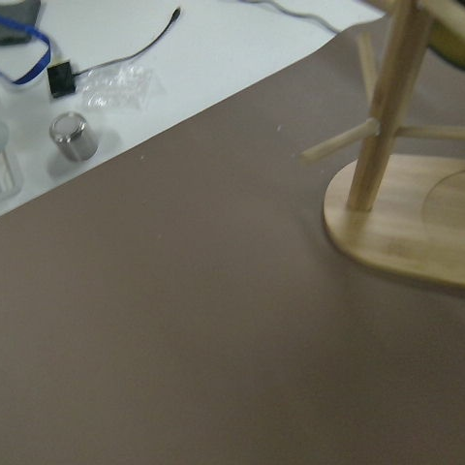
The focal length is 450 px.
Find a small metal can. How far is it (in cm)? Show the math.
Position in the image: (73, 135)
Edges: (59, 115), (88, 159)
Size in pixels = sqrt((88 - 59)**2 + (159 - 115)**2) = 53 px
Actual size ~ 7.7 cm
Depth = focal length * actual size / size in pixels = 450 * 7.7 / 53 = 65.4 cm
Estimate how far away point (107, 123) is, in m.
0.704
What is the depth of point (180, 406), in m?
0.397
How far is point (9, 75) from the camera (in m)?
0.810
